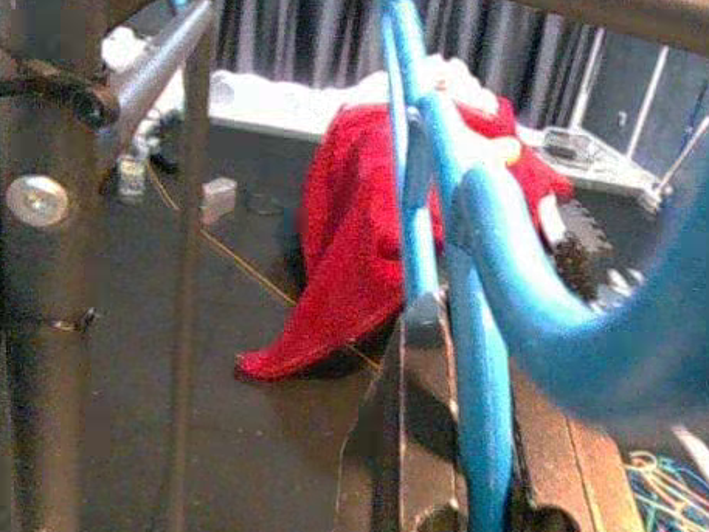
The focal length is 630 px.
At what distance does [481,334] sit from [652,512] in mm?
1414

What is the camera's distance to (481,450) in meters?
0.067

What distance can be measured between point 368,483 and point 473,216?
33 millimetres

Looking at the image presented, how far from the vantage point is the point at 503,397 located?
6.8 centimetres

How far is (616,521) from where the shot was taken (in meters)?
0.064

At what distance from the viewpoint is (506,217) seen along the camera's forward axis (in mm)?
65

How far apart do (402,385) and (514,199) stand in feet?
0.086

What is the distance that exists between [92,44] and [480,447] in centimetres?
11.3

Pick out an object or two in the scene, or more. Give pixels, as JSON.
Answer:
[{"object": "blue hanger", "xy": [453, 248]}]

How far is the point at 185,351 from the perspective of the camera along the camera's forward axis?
1.984 feet

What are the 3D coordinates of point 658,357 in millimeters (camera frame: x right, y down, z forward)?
(27, 8, 55)

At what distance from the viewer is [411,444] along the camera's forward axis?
7.1 cm

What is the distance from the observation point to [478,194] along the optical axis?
0.069 metres

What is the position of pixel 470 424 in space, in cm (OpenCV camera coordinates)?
(1.3, 1.7, 6.9)

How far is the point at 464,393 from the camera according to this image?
0.071 metres
